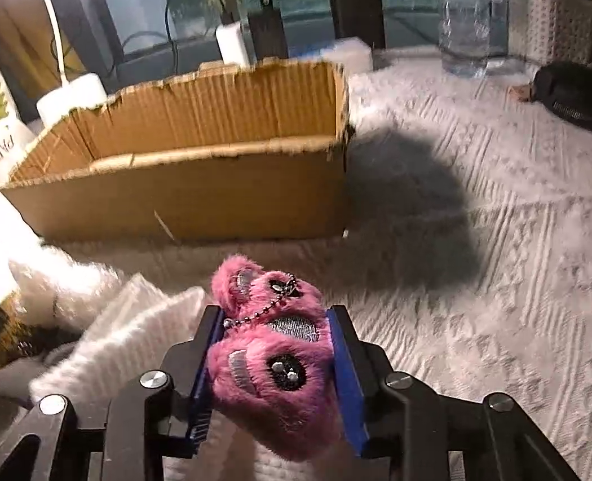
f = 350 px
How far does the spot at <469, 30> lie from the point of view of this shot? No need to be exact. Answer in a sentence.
The distance between the lens and the spot at <469, 30> is 305mm.
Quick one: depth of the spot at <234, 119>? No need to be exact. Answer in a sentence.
Seen from the camera, the spot at <234, 119> lies at a depth of 276mm.
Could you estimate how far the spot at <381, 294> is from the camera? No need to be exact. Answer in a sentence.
The spot at <381, 294> lies at roughly 175mm from the camera.
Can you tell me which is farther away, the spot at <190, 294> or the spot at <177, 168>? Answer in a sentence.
Of the pair the spot at <190, 294> and the spot at <177, 168>, the one farther out is the spot at <177, 168>.
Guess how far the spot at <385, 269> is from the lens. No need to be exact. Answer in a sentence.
The distance between the lens and the spot at <385, 269> is 185mm.
